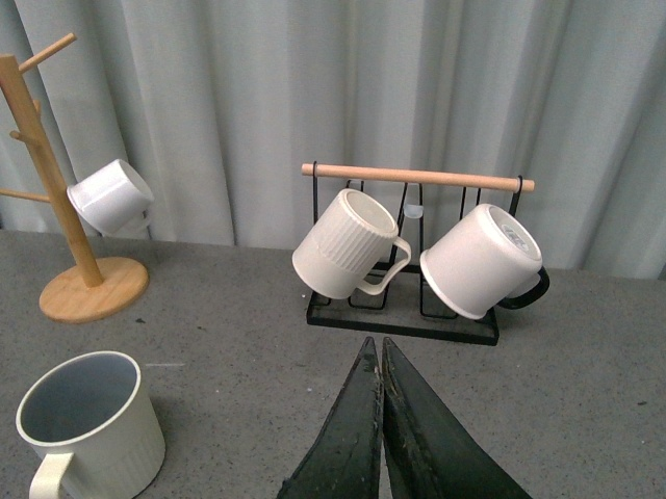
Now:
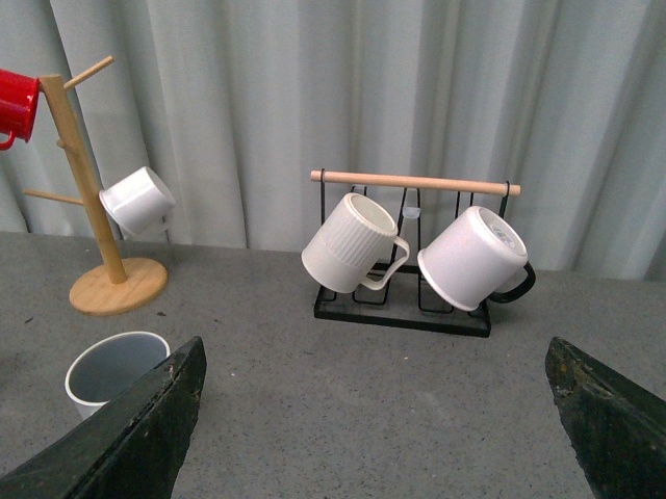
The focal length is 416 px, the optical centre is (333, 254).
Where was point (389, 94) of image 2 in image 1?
[388, 77]
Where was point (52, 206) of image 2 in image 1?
[21, 201]
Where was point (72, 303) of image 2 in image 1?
[42, 309]
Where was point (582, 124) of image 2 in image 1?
[599, 111]
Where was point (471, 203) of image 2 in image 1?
[479, 198]
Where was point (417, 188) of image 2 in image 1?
[419, 183]
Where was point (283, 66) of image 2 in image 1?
[270, 46]
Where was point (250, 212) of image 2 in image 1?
[237, 207]
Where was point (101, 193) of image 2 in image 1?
[69, 190]
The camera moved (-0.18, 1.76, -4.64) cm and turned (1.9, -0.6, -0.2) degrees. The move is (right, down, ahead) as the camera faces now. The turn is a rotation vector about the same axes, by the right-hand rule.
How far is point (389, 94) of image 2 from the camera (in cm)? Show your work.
Match in image 1: (388, 77)
Lens distortion: small
Without the rotation = (388, 77) rotated by (-1.9, 0.6, 0.2) degrees = (392, 93)
Disparity in x = 392 − 389 = 3 px, too small to triangulate
Estimated depth ≈ 55.5 cm
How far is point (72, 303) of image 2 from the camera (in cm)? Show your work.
Match in image 1: (42, 309)
Lens distortion: small
Without the rotation = (42, 309) rotated by (-1.9, 0.6, 0.2) degrees = (47, 322)
Disparity in x = 47 − 72 = -25 px
Pixels from centre = 47 − 333 = -286 px
Depth = (focal length × move right − pixels from centre × move ahead) / disparity = (416 × (-0.18) − (-286) × (-4.64)) / (-25) = (-74.88 − 1327.04) / (-25) = -1401.92 / (-25) = 56.1 cm
